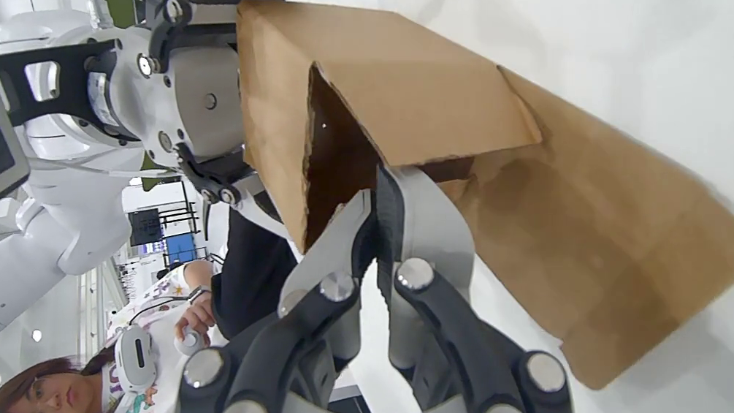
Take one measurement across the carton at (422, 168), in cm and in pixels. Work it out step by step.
Actual size: about 18.8 cm
Edges: (240, 78), (703, 308)
Size in pixels = sqrt((703 - 240)^2 + (308 - 78)^2) = 517 px
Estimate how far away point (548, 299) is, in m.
0.134
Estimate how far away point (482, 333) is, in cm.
7.2
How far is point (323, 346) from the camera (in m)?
0.078
